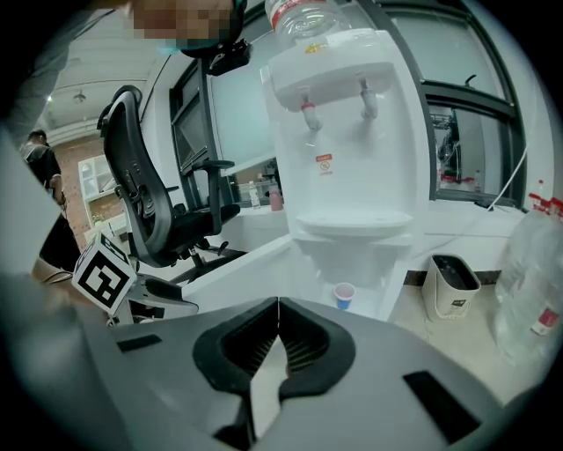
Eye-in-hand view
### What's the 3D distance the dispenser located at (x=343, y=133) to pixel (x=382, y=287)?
42.2 centimeters.

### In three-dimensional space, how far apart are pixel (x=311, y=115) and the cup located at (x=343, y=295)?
52.1 centimeters.

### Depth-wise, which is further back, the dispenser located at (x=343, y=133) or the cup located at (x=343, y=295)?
The cup.

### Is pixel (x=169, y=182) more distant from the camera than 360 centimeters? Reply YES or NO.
NO.

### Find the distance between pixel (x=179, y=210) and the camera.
156.4 centimeters.

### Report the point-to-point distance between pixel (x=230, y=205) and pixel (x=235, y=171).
60.4 centimeters.

